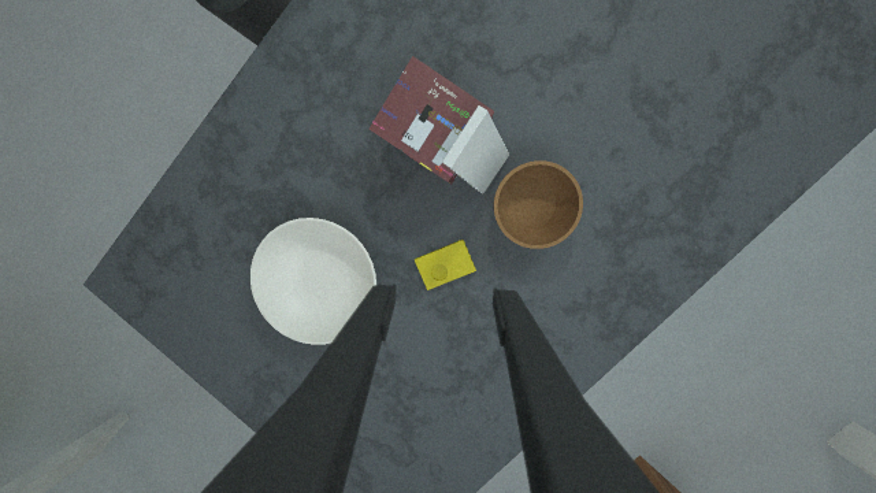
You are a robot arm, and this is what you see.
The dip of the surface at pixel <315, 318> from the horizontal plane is 43 degrees.
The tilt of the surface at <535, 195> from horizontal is 0 degrees.
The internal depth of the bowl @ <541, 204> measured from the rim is 2 in.
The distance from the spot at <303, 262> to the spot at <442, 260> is 8 in.
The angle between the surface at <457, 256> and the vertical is 90 degrees.
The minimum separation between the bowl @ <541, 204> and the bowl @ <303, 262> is 6 in.
